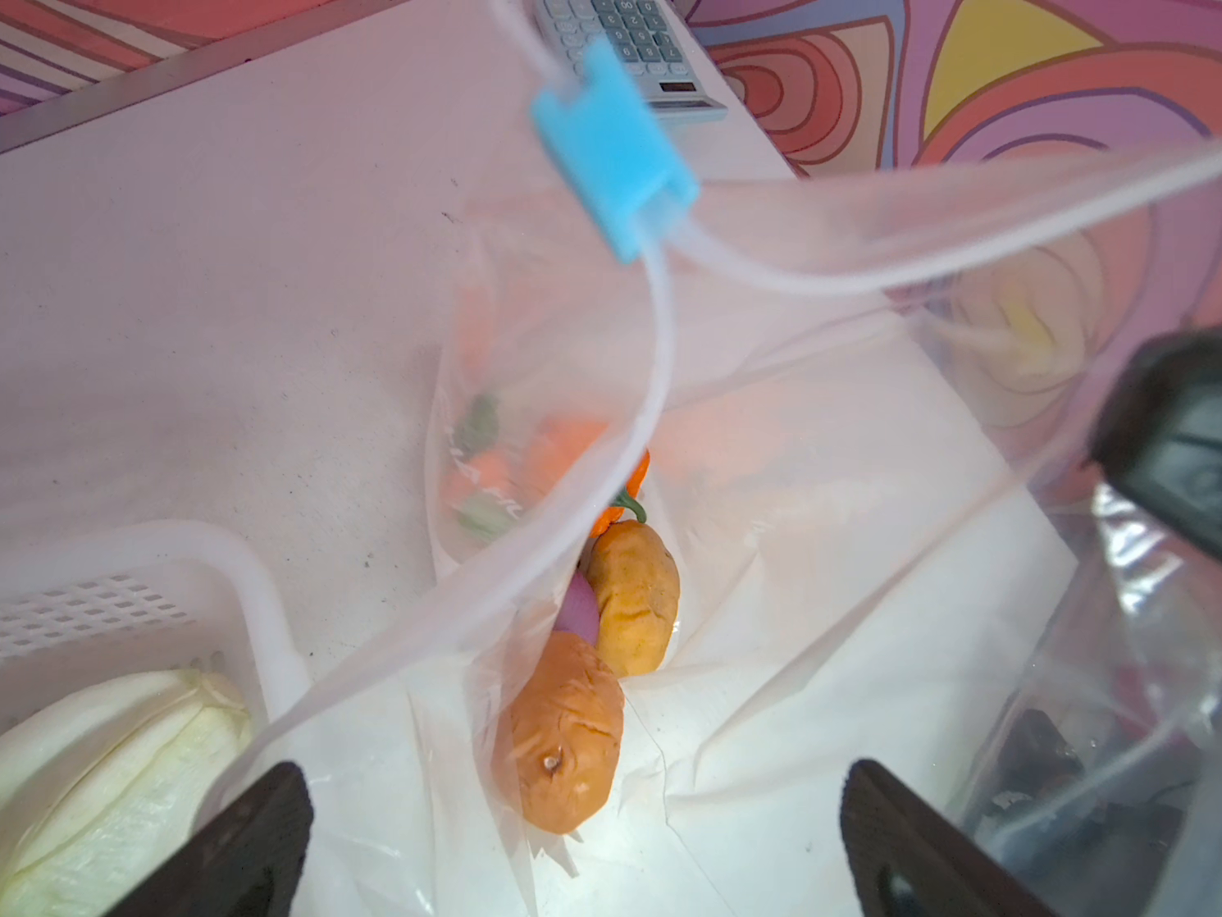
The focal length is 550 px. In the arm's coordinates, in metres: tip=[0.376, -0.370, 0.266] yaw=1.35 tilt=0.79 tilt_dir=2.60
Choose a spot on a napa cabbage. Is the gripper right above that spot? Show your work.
Napa cabbage: at (38, 818)
Going straight down, the gripper lands at: (440, 694)
Gap right in the picture ≈ -0.143 m
Gap up in the picture ≈ -0.029 m
Picture right, in the arm's axes = (cos(yaw), sin(yaw)) = (cos(1.35), sin(1.35)) = (0.219, 0.976)
Picture up, in the arm's axes = (-sin(yaw), cos(yaw)) = (-0.976, 0.219)
Move = gap right * picture right + gap up * picture up = -0.143 * (0.219, 0.976) + (-0.029) * (-0.976, 0.219) = (-0.003, -0.146) m
Goal = tip + move = (0.376, -0.370) + (-0.003, -0.146) = (0.373, -0.516) m
Distance to move = sqrt((-0.003)^2 + (-0.146)^2) = 0.146 m
Lined up (within 0.02 m)? 0.146 >= 0.02, so no
